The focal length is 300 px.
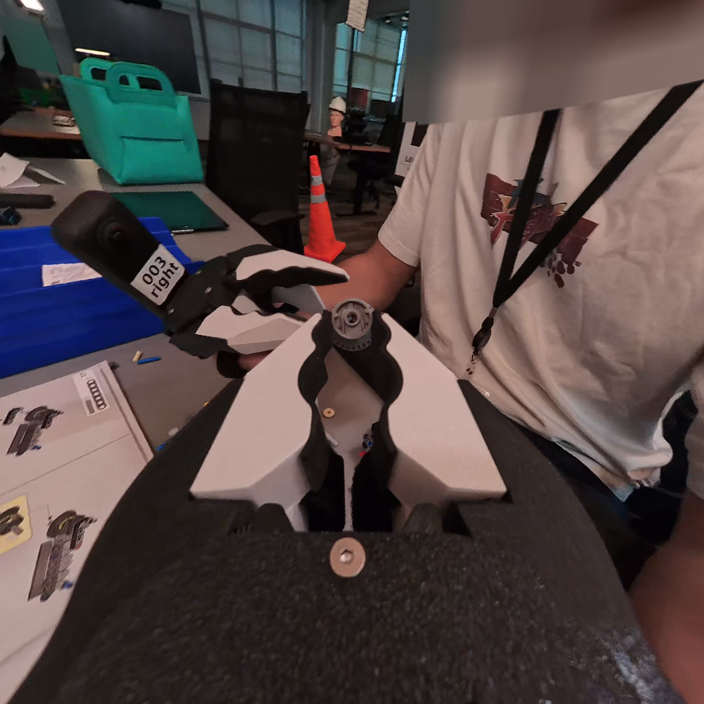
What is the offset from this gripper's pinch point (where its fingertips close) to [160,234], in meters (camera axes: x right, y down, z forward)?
(-0.343, -0.196, 0.376)

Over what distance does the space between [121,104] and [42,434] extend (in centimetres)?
110.1

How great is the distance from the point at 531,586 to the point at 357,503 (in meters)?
0.255

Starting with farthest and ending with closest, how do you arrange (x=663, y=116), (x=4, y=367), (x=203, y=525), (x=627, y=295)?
(x=4, y=367) → (x=627, y=295) → (x=663, y=116) → (x=203, y=525)

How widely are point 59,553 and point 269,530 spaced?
28.6cm

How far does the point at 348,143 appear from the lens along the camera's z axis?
2.978 metres

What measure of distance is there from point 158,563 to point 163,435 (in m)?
0.308

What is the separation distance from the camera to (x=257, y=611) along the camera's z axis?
44mm

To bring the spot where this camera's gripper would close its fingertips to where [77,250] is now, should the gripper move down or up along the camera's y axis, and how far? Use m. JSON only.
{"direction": "up", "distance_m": 0.048}

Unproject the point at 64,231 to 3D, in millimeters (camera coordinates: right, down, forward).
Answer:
(-171, -72, 175)

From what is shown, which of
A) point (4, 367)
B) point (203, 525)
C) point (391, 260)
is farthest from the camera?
point (391, 260)

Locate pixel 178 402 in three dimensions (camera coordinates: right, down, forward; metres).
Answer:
(-0.202, 0.059, 0.343)

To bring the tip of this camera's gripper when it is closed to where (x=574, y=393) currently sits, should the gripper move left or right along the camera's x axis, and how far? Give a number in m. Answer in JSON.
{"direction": "right", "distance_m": 0.274}

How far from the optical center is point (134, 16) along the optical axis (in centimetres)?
425.0

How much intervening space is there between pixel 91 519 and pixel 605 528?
0.440 meters

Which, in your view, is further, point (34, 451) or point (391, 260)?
point (391, 260)

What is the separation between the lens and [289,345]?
0.370 feet

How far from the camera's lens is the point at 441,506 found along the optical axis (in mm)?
63

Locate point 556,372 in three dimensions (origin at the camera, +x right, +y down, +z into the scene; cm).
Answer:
(25.7, 2.6, 37.1)

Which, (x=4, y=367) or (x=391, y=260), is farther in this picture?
(x=391, y=260)

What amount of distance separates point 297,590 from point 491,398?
1.433 feet

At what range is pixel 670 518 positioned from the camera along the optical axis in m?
0.410

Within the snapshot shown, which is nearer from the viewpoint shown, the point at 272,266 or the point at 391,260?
the point at 272,266

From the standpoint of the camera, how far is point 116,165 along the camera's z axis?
977mm

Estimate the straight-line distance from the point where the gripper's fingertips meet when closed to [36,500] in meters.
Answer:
0.313

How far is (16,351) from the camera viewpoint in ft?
1.096

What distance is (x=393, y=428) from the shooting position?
7.9cm
